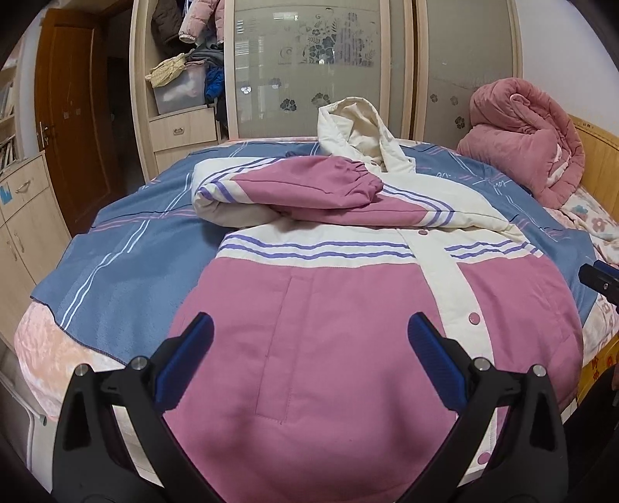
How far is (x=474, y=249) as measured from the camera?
29.0 cm

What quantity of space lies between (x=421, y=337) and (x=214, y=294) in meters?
0.183

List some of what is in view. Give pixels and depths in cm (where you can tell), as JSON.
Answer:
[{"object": "pink sleeve", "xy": [317, 185], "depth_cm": 34.1}, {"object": "blue striped blanket", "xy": [128, 263], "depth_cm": 26.7}, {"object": "rolled pink quilt", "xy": [530, 131]}, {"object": "brown door", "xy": [73, 115]}, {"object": "cream hood", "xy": [359, 131], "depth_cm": 63.8}, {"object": "drawer cabinet", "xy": [23, 216]}]

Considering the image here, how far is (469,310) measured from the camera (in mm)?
210

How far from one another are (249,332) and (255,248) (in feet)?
0.356

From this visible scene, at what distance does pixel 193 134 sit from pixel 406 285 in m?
1.333

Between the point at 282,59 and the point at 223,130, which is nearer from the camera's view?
the point at 282,59

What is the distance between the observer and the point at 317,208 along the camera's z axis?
1.113 ft

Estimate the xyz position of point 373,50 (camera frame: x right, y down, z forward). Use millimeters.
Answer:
(317, -980, 854)

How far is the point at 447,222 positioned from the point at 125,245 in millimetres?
526

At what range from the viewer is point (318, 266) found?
256 mm

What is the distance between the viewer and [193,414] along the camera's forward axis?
13.3cm

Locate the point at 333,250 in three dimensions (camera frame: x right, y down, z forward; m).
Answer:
(0.029, 0.004, 0.283)

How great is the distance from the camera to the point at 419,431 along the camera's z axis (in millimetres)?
124

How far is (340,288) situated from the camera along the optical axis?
0.229 meters

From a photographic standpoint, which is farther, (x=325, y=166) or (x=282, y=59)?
(x=282, y=59)

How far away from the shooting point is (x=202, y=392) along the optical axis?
147 millimetres

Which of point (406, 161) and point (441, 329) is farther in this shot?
point (406, 161)
